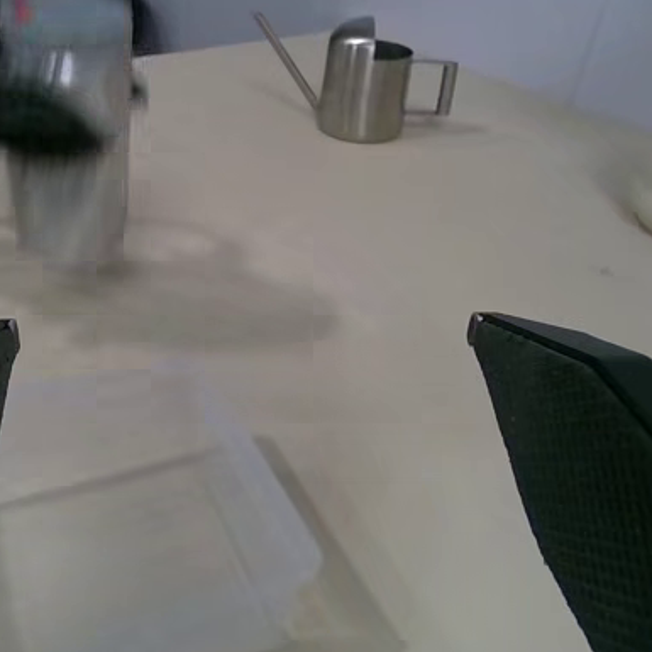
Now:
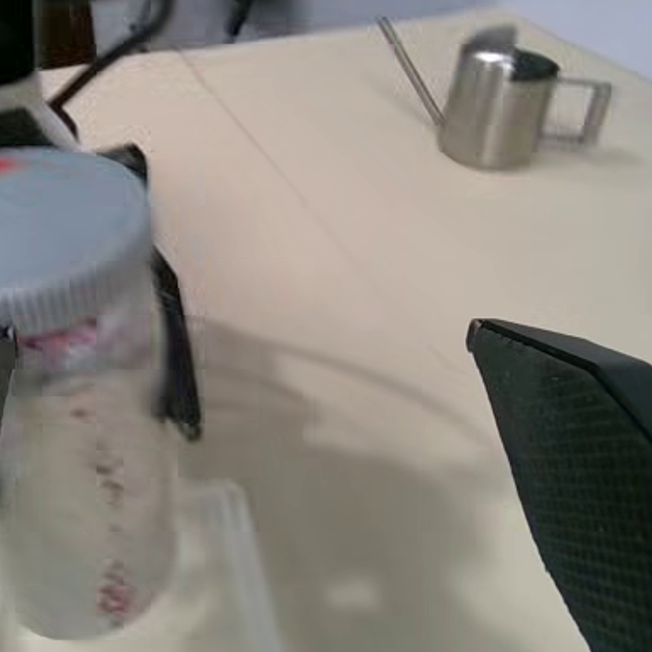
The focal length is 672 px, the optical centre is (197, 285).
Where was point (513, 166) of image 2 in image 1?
[384, 139]
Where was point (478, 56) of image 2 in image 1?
[345, 42]
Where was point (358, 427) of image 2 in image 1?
[285, 341]
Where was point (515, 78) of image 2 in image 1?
[379, 58]
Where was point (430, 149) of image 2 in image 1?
[310, 130]
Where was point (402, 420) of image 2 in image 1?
[324, 332]
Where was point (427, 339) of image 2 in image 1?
[335, 269]
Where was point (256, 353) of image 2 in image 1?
[180, 292]
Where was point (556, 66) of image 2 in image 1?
[410, 51]
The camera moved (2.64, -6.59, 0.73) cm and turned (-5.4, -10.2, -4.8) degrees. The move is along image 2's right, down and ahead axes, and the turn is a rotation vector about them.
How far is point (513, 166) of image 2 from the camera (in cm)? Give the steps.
Same point in image 1: (384, 139)
Lens distortion: small
Corrected for the turn = (384, 139) rotated by (5.4, 10.2, 4.8) degrees = (544, 81)
Disparity in y = 81 - 166 = -85 px
Pixels from centre = 81 - 285 = -204 px
Depth = (focal length * move down - pixels from centre * move ahead) / disparity = (672 * (-6.59) - (-204) * 0.73) / (-85) = (-4428.48 - (-148.92)) / (-85) = -4279.56 / (-85) = 50.3 cm
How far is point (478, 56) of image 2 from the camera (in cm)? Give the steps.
Same point in image 1: (345, 42)
Lens distortion: small
Corrected for the turn = (345, 42) rotated by (5.4, 10.2, 4.8) degrees = (511, -30)
Disparity in y = -30 - 56 = -86 px
Pixels from centre = -30 - 285 = -315 px
Depth = (focal length * move down - pixels from centre * move ahead) / disparity = (672 * (-6.59) - (-315) * 0.73) / (-86) = (-4428.48 - (-229.95)) / (-86) = -4198.53 / (-86) = 48.8 cm
